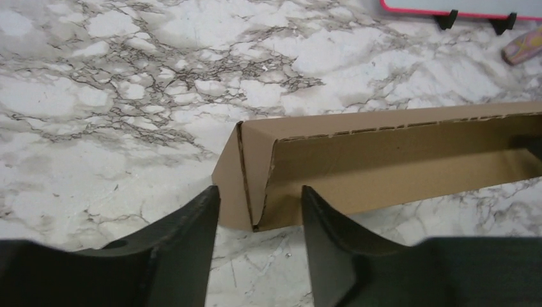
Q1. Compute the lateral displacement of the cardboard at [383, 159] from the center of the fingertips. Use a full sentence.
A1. The lateral move that lines the hand up with the cardboard at [383, 159] is 0.086 m to the right.

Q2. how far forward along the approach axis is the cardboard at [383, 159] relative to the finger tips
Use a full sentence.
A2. The forward offset of the cardboard at [383, 159] from the gripper's fingertips along the approach axis is 0.043 m.

